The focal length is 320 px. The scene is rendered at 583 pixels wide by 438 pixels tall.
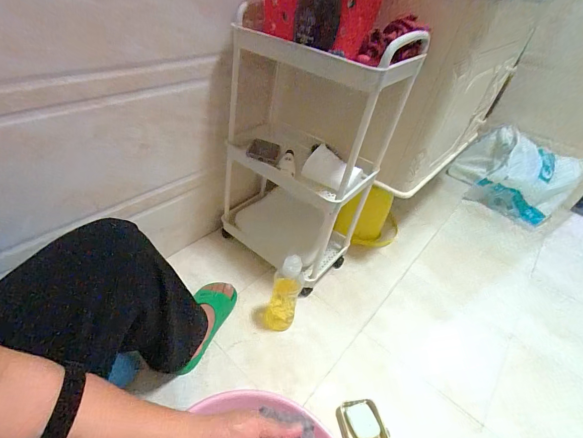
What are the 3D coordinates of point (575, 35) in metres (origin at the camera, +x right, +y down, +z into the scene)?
(0.957, -0.626, 1.177)

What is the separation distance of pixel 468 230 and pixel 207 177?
100.2cm

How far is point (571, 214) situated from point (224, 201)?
143.3cm

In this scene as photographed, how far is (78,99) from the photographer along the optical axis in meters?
0.525

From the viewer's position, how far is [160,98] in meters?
0.637

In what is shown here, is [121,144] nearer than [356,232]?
Yes

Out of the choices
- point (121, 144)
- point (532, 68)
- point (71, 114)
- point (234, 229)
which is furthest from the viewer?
point (532, 68)

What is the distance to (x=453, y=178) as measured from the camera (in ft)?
5.190

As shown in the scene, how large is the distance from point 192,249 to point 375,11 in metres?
0.754

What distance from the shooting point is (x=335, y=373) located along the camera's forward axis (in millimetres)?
784

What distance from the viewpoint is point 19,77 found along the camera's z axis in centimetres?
44.1

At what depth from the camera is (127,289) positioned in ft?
1.431

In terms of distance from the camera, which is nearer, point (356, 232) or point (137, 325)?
point (137, 325)

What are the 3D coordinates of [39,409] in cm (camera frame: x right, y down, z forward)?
(-22.4, 16.9, 26.7)

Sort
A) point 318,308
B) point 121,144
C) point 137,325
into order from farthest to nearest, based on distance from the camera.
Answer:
1. point 318,308
2. point 121,144
3. point 137,325

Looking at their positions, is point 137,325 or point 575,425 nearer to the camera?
point 137,325

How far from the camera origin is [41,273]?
36.9cm

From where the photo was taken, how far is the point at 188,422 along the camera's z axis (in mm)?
338

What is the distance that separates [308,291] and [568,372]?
68.1cm

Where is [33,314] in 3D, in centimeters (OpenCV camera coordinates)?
(-32.1, 11.8, 36.8)

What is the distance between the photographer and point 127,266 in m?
0.428

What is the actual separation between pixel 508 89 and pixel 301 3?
3.682 feet

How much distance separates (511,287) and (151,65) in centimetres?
120.2
